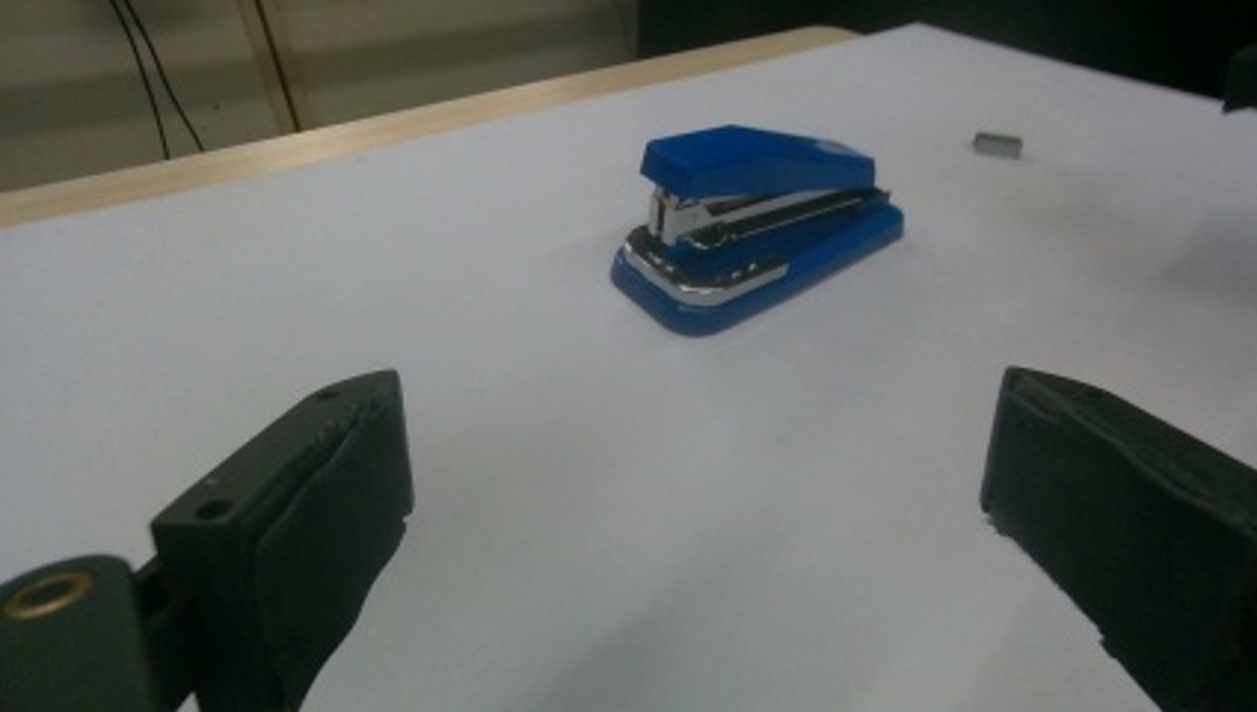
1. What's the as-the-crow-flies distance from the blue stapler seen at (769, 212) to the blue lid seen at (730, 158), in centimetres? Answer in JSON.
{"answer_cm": 4.2}
